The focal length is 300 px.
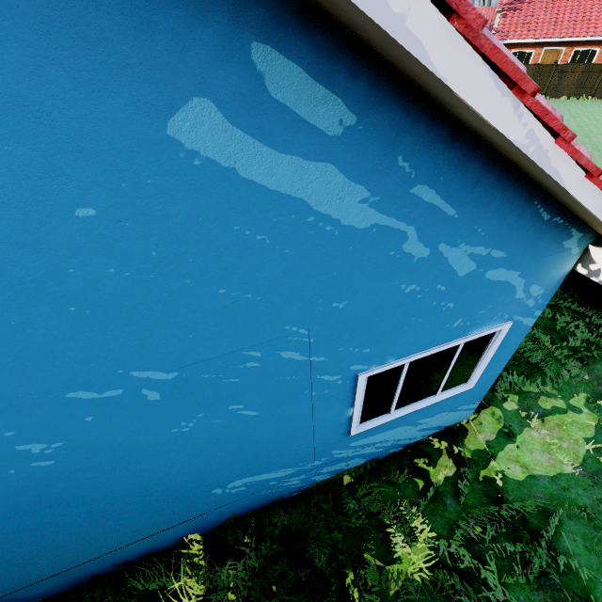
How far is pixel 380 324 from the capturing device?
267cm

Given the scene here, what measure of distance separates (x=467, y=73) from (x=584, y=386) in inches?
283

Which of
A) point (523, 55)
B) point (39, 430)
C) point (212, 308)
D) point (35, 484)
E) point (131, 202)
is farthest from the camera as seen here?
point (523, 55)

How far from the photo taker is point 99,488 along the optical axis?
2.79 m

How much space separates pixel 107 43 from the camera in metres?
1.05

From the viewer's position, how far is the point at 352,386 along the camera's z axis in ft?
10.5

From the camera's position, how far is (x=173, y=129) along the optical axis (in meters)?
1.27

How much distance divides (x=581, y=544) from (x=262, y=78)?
6684 millimetres

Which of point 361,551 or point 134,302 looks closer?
point 134,302

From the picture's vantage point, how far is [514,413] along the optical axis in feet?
18.5

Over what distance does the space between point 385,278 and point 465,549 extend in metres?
4.52

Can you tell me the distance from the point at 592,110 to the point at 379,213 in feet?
105

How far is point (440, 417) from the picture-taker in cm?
489

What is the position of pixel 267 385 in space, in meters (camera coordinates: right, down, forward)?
(-0.30, 0.75, 2.67)

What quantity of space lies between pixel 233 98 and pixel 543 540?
21.0 feet

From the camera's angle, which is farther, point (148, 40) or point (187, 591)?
point (187, 591)

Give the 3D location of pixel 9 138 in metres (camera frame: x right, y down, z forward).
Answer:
(-1.08, -0.60, 1.12)

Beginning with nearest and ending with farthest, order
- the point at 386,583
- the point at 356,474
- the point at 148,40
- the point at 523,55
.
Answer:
the point at 148,40, the point at 386,583, the point at 356,474, the point at 523,55

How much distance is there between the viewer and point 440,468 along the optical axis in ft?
16.6

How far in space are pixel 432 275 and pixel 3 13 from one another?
262 cm

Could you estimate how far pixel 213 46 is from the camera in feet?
3.77

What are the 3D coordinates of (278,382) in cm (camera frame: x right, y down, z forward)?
(-20, 73, 270)

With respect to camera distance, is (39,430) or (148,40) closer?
(148,40)
